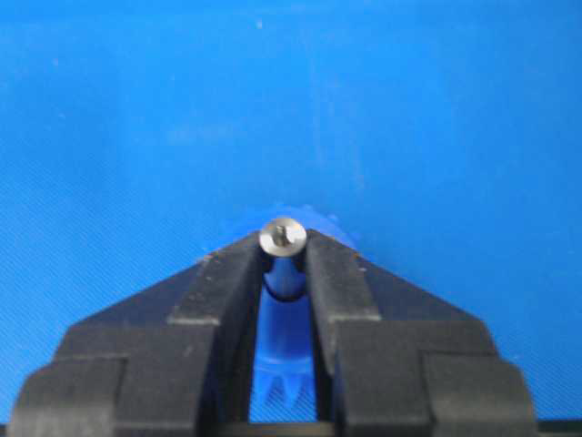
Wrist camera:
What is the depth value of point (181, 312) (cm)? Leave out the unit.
10.2

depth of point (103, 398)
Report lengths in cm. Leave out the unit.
8.0

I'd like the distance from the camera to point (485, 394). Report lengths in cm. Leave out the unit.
7.9

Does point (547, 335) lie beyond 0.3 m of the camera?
no

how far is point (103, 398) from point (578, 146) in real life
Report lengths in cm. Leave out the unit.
22.5

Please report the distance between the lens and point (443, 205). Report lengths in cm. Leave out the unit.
23.0

